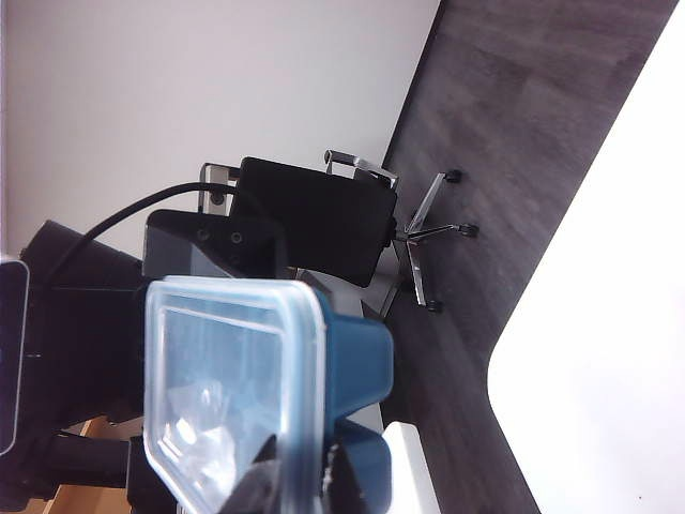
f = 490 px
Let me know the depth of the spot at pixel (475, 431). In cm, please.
170.7 centimeters.
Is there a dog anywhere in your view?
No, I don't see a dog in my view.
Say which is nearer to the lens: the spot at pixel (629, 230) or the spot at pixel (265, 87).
The spot at pixel (629, 230).
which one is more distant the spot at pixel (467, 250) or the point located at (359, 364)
The spot at pixel (467, 250).
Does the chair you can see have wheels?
Yes, it has wheels.
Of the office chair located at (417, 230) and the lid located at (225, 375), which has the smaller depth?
The lid.
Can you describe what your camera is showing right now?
I see a blue plastic container with a translucent lid close to my camera, with black robotic hardware and a cable beside it. Behind it there is a black office chair on a dark wood-look floor, next to a pale wall. A bright white surface fills one side of the view, and the whole picture looks tilted sideways.
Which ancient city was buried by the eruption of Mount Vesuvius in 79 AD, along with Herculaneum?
Pompeii
